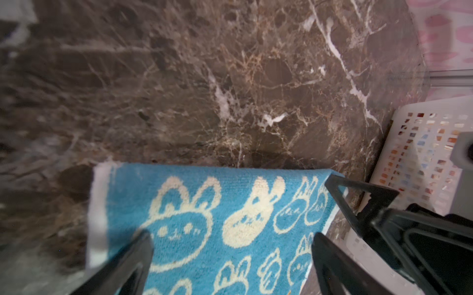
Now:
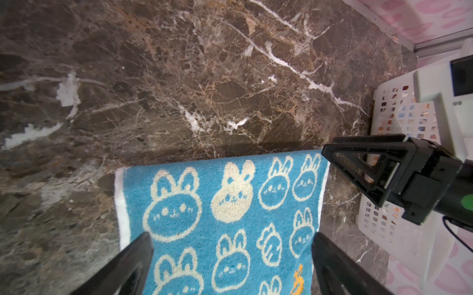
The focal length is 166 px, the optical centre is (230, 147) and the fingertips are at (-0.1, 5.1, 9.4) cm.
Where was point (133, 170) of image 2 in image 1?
[128, 171]
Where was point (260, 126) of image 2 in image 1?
[295, 128]
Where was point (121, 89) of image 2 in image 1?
[123, 20]
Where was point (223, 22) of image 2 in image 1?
out of view
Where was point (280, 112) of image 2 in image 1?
[318, 114]
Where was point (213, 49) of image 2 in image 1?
[271, 3]
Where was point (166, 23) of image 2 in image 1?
out of view
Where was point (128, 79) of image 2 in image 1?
[140, 5]
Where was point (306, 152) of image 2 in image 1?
[329, 172]
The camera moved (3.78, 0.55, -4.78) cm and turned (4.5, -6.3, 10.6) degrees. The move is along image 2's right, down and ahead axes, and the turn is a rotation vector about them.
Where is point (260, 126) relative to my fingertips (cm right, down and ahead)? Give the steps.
Same point in image 1: (295, 128)
Lens distortion: small
With the camera's turn undone = (295, 128) rotated by (-4.5, 6.3, -10.6) degrees = (313, 127)
Disparity in x = 313 - 260 = 53 px
Pixels from centre = 313 - 230 = 83 px
Depth = (focal length · move right - pixels from centre · move ahead) / disparity = (166 · 3.78 - 83 · (-4.78)) / 53 = (627.48 - (-396.74)) / 53 = 1024.22 / 53 = 19.3 cm
Right of the camera ≈ 3.5 cm
Down from the camera ≈ -2.2 cm
From the fingertips = (right, down, depth) - fingertips = (3.5, -2.2, 19.3) - (-0.1, 5.1, 9.4) = (3.6, -7.3, 9.9) cm
Would the fingertips close on that exact spot? no
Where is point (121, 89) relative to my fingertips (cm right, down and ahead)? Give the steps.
Same point in image 1: (123, 20)
Lens distortion: small
With the camera's turn undone = (123, 20) rotated by (-4.5, 6.3, -10.6) degrees = (134, 64)
Disparity in y = 64 - 89 = -25 px
Pixels from centre = 64 - 147 = -83 px
Depth = (focal length · move down - pixels from centre · move ahead) / disparity = (166 · 0.55 - (-83) · (-4.78)) / (-25) = (91.3 - 396.74) / (-25) = -305.44 / (-25) = 12.2 cm
Right of the camera ≈ -8.0 cm
Down from the camera ≈ -4.0 cm
From the fingertips = (right, down, depth) - fingertips = (-8.0, -4.0, 12.2) - (-0.1, 5.1, 9.4) = (-7.9, -9.1, 2.8) cm
Would the fingertips close on that exact spot? no
